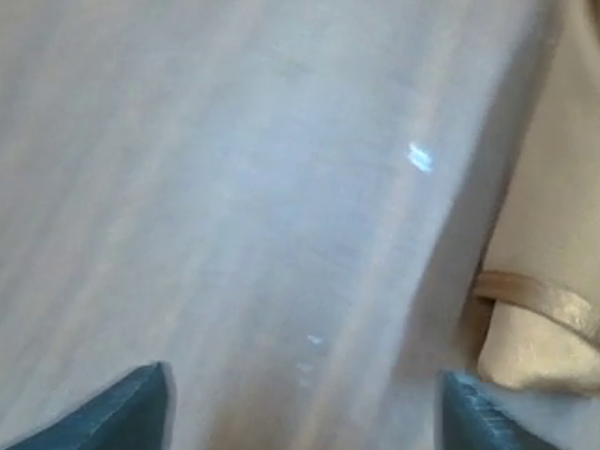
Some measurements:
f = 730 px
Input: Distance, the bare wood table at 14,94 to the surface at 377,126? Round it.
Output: About 0.12 meters.
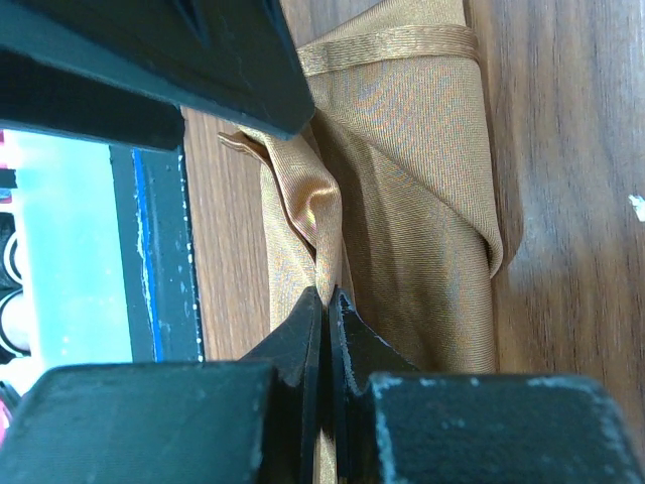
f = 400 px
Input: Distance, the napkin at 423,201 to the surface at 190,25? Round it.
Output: About 0.09 meters.
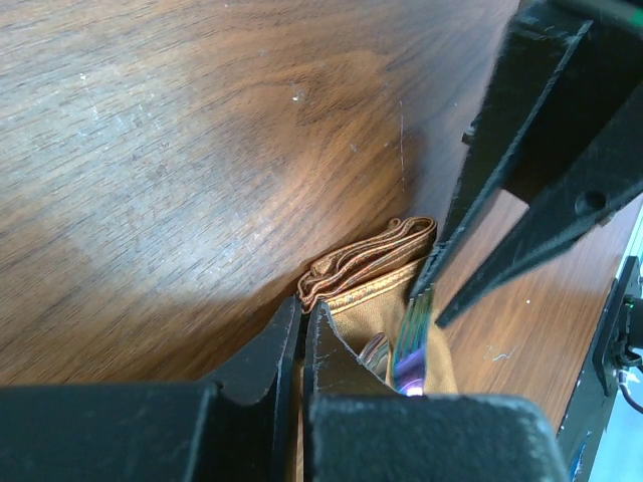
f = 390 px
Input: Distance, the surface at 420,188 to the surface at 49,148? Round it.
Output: About 0.16 meters.
